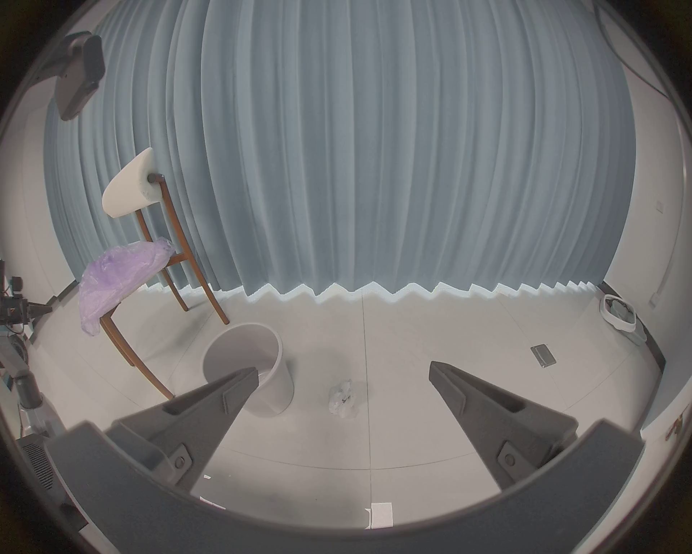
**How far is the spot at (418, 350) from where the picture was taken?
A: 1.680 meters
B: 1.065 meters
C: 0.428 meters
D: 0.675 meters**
D

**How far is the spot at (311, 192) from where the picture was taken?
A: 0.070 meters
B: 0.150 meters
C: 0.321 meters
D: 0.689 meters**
D

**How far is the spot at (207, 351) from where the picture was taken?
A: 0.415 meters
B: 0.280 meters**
A

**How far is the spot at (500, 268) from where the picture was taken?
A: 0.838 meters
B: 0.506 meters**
A

